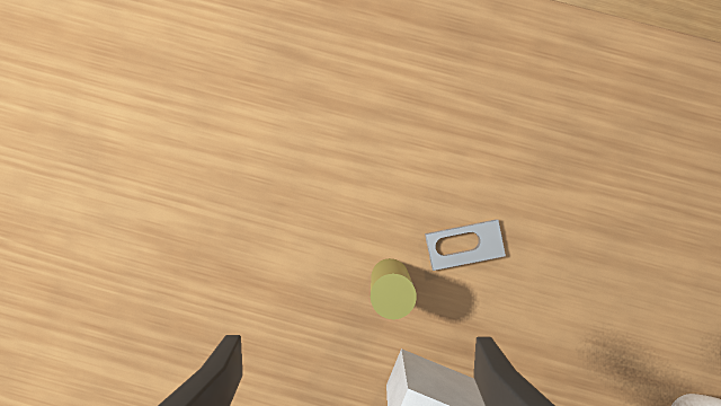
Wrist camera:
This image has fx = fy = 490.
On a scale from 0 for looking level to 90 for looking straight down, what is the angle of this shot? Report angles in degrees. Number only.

88

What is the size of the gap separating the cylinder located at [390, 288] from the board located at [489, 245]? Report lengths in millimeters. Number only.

22

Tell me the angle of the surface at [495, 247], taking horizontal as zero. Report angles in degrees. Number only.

0

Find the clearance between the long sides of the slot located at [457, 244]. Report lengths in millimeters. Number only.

17

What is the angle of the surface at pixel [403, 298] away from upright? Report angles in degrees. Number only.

90

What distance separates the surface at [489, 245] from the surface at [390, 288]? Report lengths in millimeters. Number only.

120

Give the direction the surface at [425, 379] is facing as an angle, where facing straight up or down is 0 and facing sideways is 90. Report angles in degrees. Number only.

90

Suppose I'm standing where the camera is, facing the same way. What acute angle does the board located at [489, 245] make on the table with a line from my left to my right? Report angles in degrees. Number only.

12

